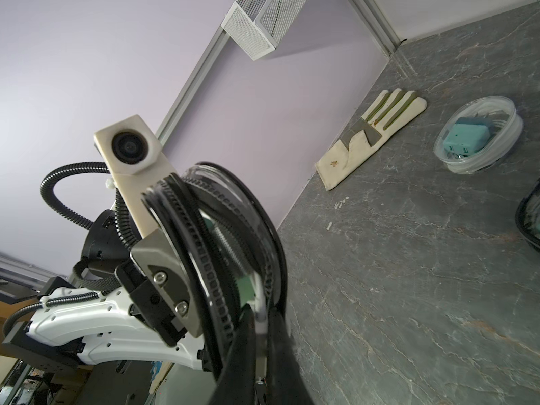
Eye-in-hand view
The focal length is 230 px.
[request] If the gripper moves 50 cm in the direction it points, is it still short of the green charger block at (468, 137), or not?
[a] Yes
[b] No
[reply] b
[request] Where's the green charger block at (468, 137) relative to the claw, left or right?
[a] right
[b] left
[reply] a
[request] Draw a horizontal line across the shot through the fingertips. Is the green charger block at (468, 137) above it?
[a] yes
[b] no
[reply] a
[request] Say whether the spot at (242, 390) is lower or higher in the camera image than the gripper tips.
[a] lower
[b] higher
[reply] a
